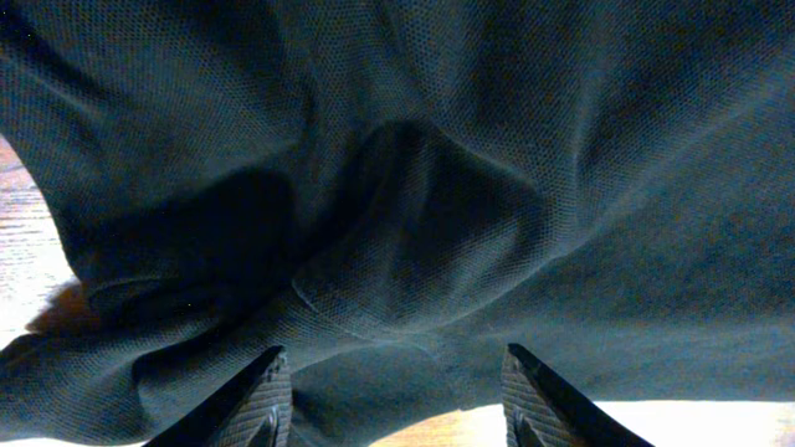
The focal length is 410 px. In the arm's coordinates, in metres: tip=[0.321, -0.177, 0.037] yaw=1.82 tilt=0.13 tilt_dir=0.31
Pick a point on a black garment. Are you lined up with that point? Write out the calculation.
Black garment: at (390, 186)
Where the gripper would land: (394, 331)
Offset right in the picture ~ -0.001 m
Offset up in the picture ~ 0.031 m
Picture right, in the arm's axes = (cos(yaw), sin(yaw)) = (cos(1.82), sin(1.82)) = (-0.247, 0.969)
Picture up, in the arm's axes = (-sin(yaw), cos(yaw)) = (-0.969, -0.247)
Move = offset right * picture right + offset up * picture up = -0.001 * (-0.247, 0.969) + 0.031 * (-0.969, -0.247) = (-0.030, -0.009) m
Goal = tip + move = (0.321, -0.177) + (-0.030, -0.009) = (0.291, -0.186) m
Distance to move = sqrt((-0.030)**2 + (-0.009)**2) = 0.031 m
Lined up (within 0.02 m)? 0.031 >= 0.02, so no
